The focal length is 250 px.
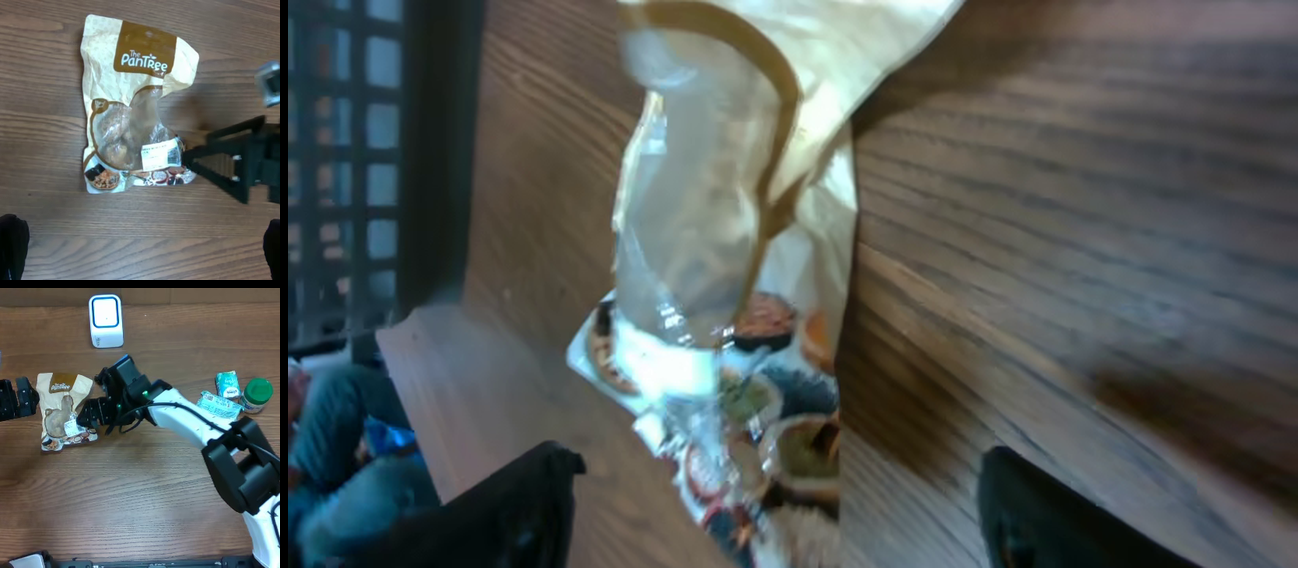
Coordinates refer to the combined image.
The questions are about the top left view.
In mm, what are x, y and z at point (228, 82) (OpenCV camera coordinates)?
(137, -89, 391)

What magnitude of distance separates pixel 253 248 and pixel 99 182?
10.69 inches

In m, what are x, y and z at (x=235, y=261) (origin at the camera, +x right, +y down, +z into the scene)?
(0.150, 0.190, 0.390)

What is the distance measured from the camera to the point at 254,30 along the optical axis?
40.3 centimetres

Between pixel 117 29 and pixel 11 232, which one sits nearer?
pixel 11 232

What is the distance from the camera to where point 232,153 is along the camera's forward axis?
0.246 meters

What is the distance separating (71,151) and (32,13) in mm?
184

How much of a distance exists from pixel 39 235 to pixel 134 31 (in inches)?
10.97

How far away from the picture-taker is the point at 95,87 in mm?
310

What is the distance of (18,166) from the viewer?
31.9 centimetres

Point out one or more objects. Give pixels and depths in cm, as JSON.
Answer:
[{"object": "white label", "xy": [158, 154], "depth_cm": 30.7}, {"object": "pouch", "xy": [135, 102], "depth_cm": 31.5}]

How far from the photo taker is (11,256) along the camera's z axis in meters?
0.090

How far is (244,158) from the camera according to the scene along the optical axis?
0.776ft

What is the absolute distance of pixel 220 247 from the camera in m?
0.384

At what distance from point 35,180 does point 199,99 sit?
25.6 cm

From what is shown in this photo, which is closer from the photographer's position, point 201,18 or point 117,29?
point 117,29

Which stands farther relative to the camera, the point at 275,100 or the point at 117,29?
the point at 117,29

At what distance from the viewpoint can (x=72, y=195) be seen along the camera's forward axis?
0.334m
